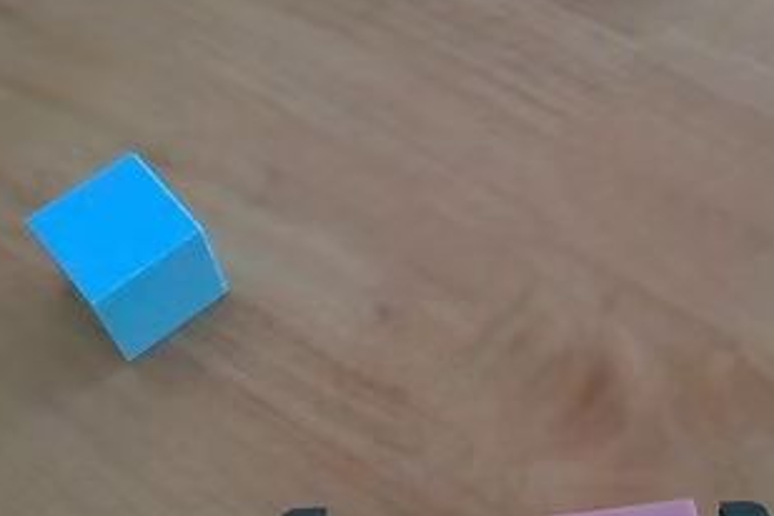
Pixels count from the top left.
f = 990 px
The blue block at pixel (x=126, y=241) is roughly 3.0 centimetres across.
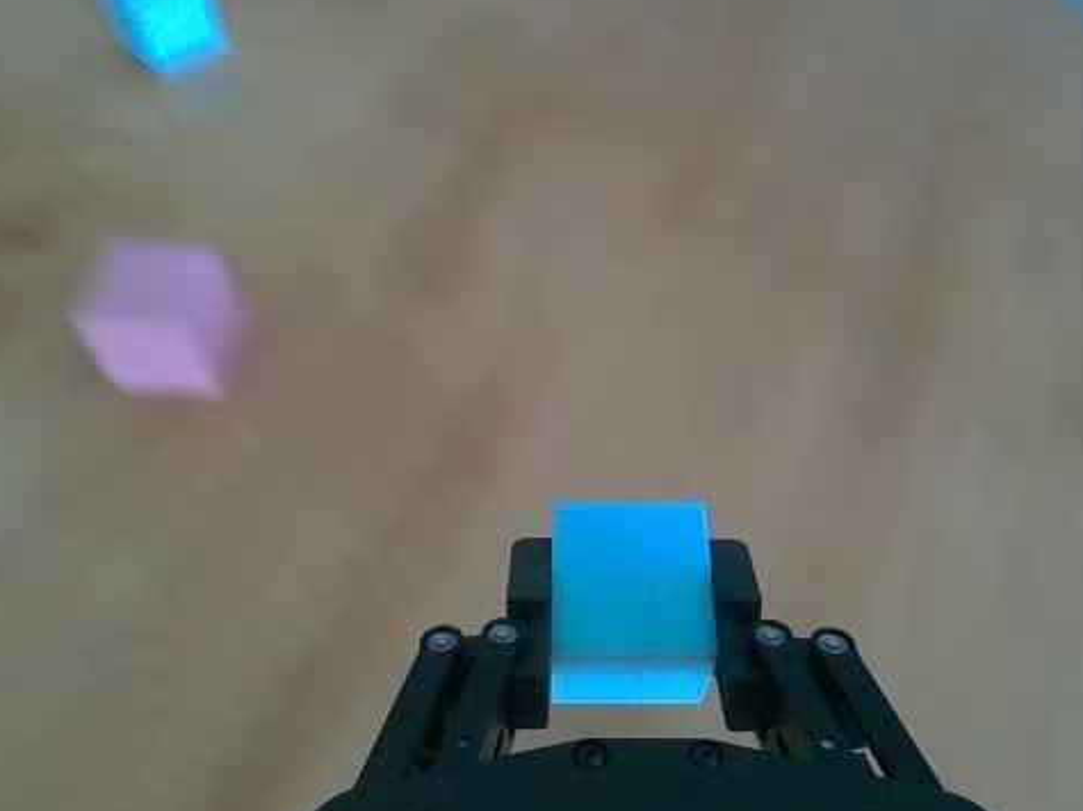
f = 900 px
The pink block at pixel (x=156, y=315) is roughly 4.8 centimetres across.
